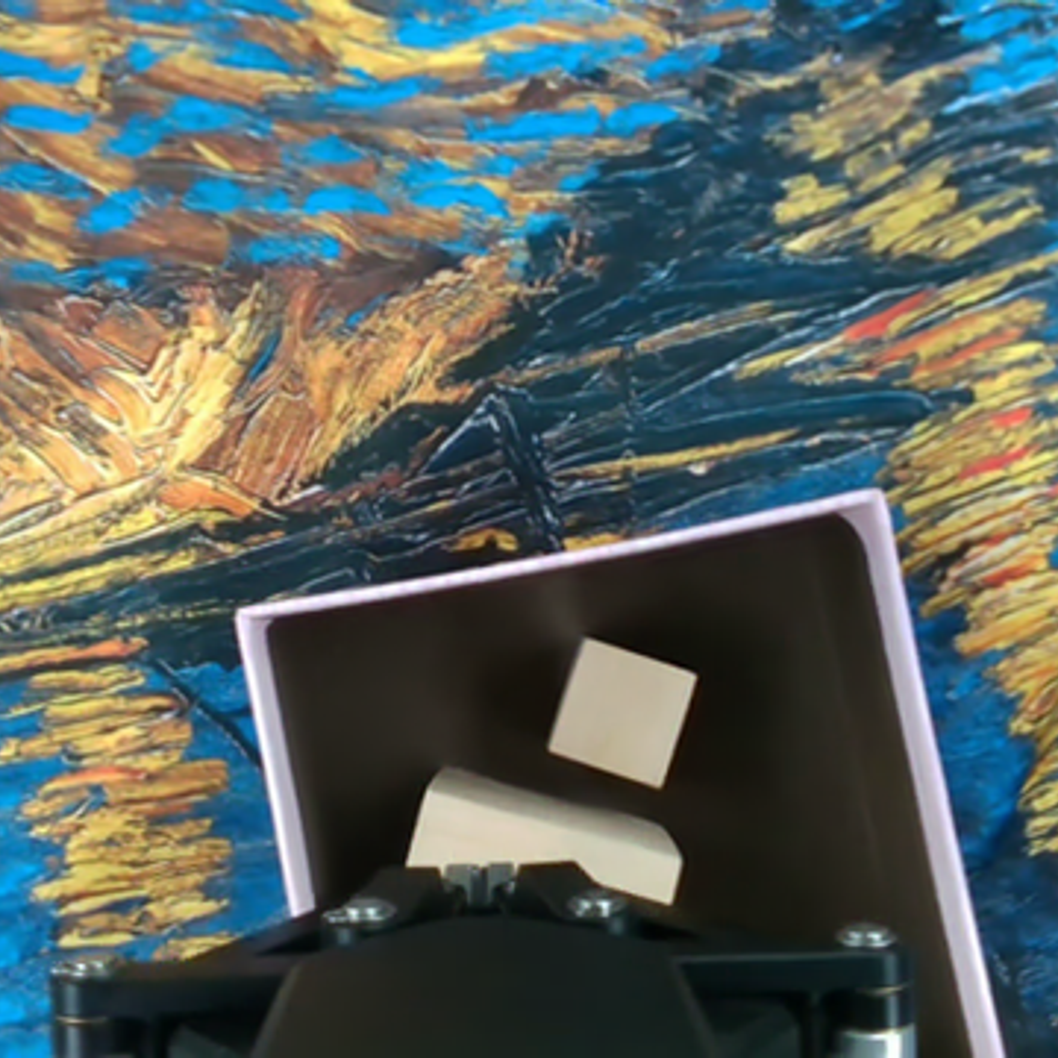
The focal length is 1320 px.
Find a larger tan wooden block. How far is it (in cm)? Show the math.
Position in the image: (489, 821)
Edge pixels: (418, 815), (676, 852)
Span in pixels = √((676 − 418)² + (852 − 815)²) = 261 px
Physical span ≈ 6.1 cm
Distance from the camera = focal length × physical span / span in pixels = 1320 × 6.1 / 261 = 30.9 cm
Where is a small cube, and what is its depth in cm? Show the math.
Position in the image: (627, 695)
Edge pixels: (604, 767), (641, 655)
Span in pixels = √((641 − 604)² + (767 − 655)²) = 118 px
Physical span ≈ 3.0 cm
Distance from the camera = focal length × physical span / span in pixels = 1320 × 3.0 / 118 = 33.6 cm
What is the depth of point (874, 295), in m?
0.368
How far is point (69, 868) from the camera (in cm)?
36.2
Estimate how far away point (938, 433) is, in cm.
36.2
